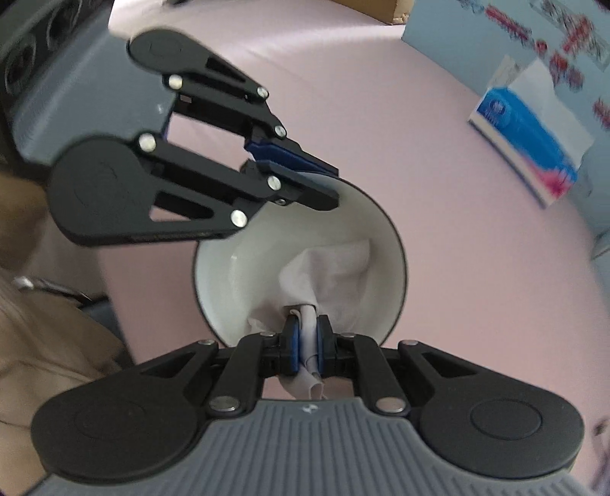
The camera is separated from the white cloth at <328, 267> by 15 centimetres.
The z-distance from the camera to point <413, 33> is 35 centimetres.
Straight-line distance, the white cloth at <328, 267> to point <528, 182>: 30 centimetres.
Comparing point <199, 277> with point <528, 182>, the object at greater depth is point <528, 182>.
Point <505, 224> is more remote from the camera than point <138, 102> by 15 centimetres.
